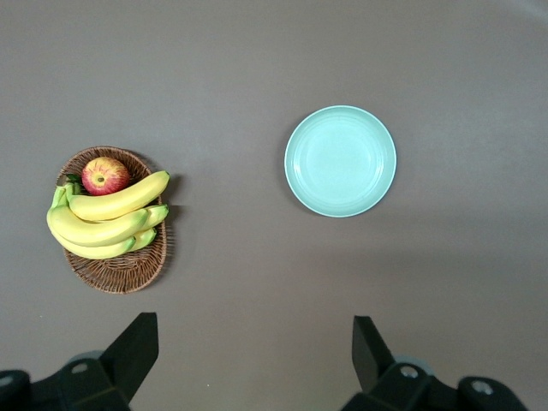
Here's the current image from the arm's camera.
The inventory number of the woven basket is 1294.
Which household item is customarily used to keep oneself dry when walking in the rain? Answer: An umbrella.
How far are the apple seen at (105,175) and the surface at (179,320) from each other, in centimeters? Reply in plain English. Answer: I get 31.7 cm.
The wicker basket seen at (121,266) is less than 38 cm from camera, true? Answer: nope
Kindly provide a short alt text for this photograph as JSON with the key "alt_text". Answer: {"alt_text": "Fruit in a woven basket beside an empty turquoise plate on a grey surface, with black gripper parts in the foreground"}
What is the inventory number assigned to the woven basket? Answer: The inventory number of the woven basket is 1294.
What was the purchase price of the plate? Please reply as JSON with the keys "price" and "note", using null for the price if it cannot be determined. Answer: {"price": null, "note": "The purchase price of the plate cannot be determined from the photograph."}
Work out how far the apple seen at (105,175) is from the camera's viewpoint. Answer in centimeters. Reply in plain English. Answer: Roughly 57.0 cm from the viewpoint.
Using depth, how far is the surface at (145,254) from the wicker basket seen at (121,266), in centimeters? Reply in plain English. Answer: Around 5.8 cm.
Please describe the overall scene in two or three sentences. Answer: A woven basket holding bananas and an apple rests on a plain grey surface, with an empty turquoise plate to its right. Two black gripper parts are visible along the lower edge of the view.
